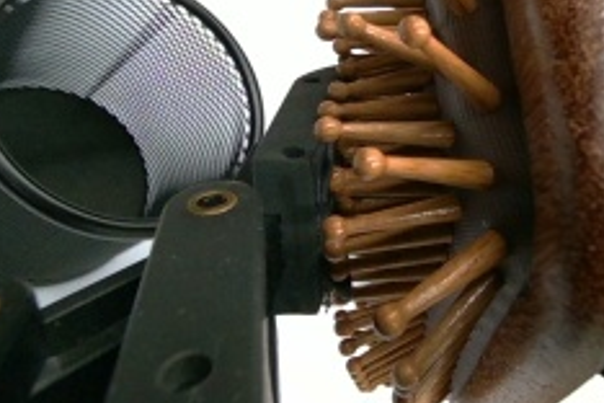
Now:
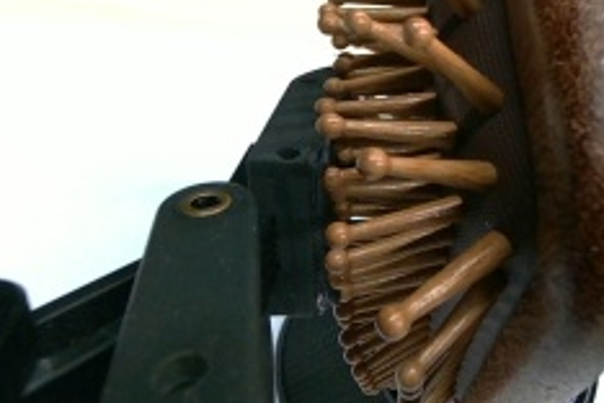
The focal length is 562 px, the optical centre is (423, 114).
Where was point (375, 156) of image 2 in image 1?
moved
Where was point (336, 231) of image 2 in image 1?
moved
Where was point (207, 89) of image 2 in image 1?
out of view
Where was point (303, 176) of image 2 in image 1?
on the gripper
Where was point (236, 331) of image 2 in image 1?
on the gripper
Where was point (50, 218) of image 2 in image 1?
out of view
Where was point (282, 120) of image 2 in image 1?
on the gripper
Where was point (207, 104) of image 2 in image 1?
out of view
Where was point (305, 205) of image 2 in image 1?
on the gripper
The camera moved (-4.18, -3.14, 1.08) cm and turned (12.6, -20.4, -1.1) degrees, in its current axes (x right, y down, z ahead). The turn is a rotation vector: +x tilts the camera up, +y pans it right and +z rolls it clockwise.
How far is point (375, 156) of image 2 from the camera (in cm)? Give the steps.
Match in image 1: it moved, so can't triangulate
Depth ≈ 7.5 cm
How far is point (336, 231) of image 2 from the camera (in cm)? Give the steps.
Match in image 1: it moved, so can't triangulate
Depth ≈ 7.9 cm
